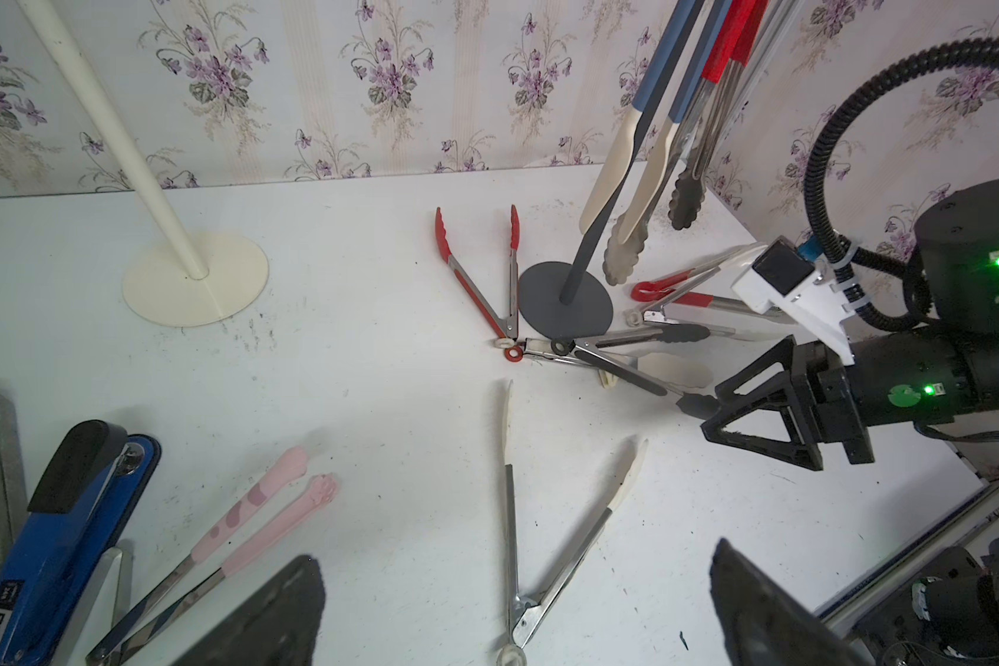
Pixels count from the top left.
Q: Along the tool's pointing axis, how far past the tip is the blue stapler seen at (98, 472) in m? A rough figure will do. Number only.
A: 0.16
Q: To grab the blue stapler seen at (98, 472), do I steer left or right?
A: left
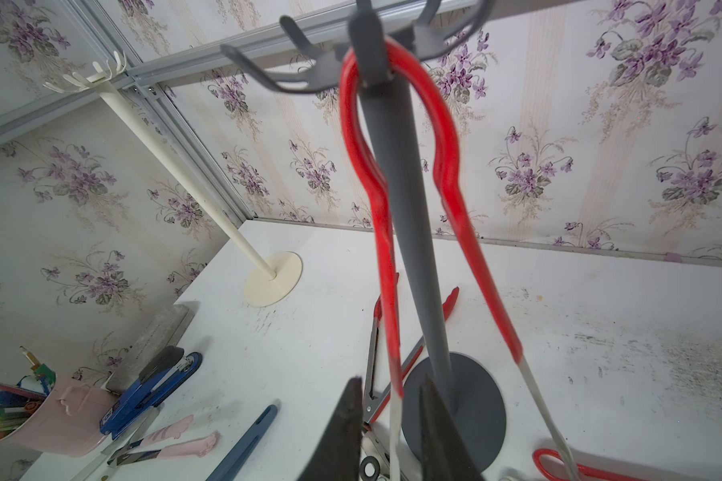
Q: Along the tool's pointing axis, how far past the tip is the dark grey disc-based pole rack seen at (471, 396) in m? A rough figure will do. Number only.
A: 0.18
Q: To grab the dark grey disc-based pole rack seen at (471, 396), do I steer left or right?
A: right
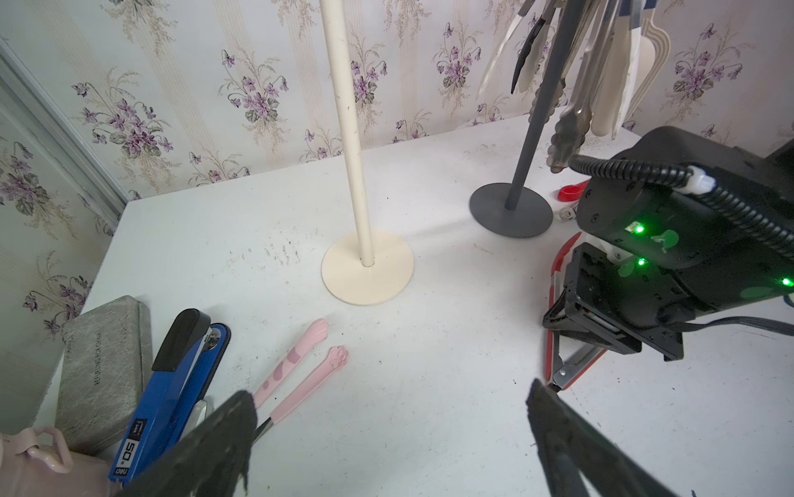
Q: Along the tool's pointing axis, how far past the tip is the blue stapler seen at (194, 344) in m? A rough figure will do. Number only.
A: 0.17
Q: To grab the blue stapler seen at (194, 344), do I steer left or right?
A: left
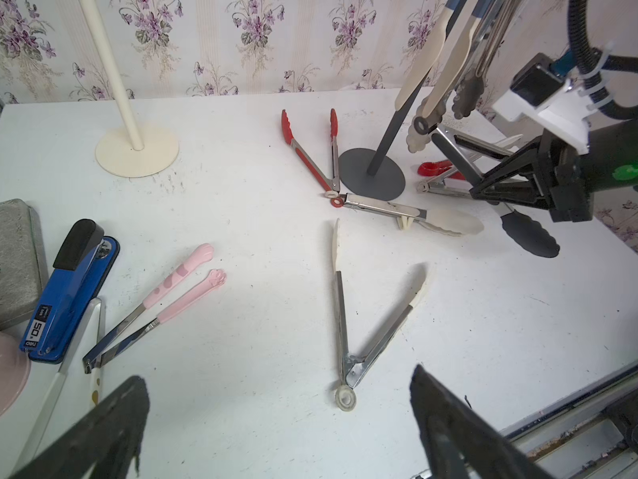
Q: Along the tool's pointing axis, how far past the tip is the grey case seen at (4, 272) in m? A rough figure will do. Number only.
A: 0.20
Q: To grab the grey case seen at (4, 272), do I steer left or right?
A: left
